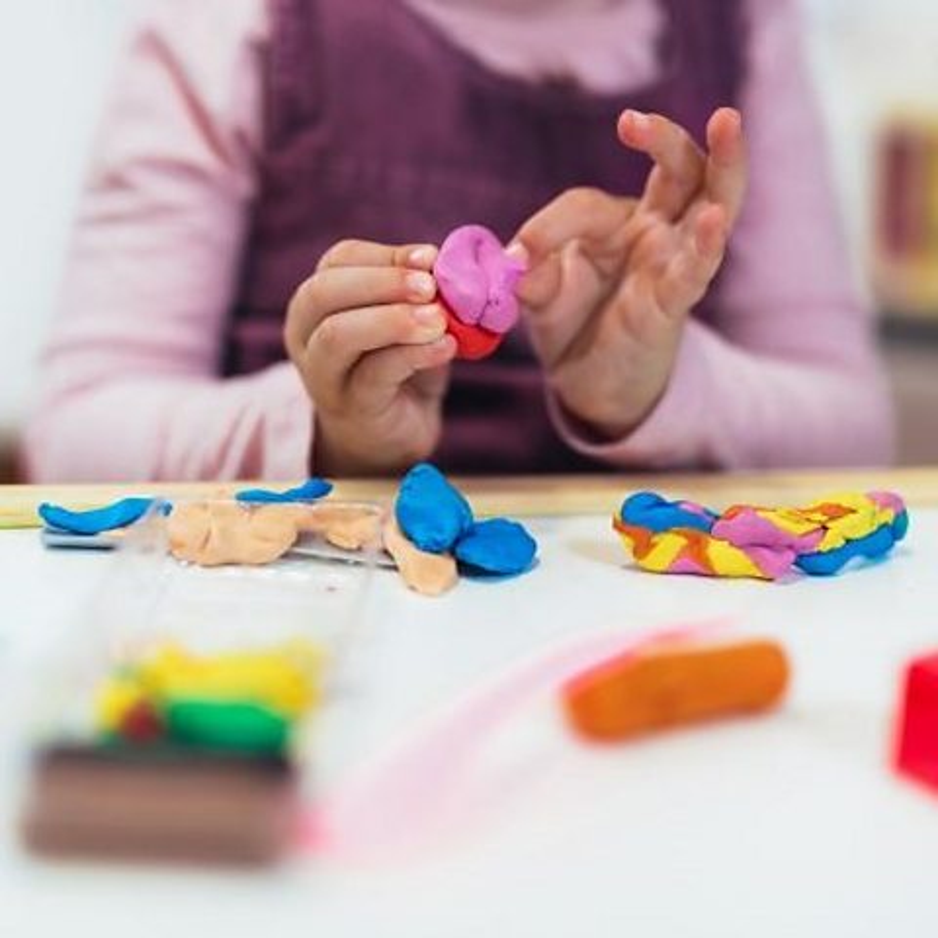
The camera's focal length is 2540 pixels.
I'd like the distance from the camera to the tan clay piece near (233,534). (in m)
0.821 metres
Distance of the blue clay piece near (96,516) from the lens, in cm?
85.8 centimetres
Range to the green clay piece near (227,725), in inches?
24.6 inches
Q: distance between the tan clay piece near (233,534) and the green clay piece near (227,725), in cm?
20.3 centimetres
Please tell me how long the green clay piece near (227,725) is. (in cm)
3.0 centimetres
